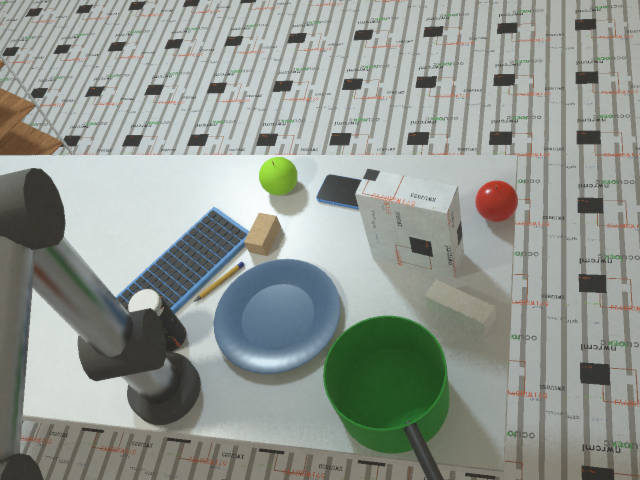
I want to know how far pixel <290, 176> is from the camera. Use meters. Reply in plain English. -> The range from the camera to pixel <290, 176> is 1.52 m.
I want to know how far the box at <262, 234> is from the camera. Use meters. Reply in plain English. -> The range from the camera to the box at <262, 234> is 1.47 m.
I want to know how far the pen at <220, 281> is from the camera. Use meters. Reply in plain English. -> The range from the camera to the pen at <220, 281> is 1.46 m.
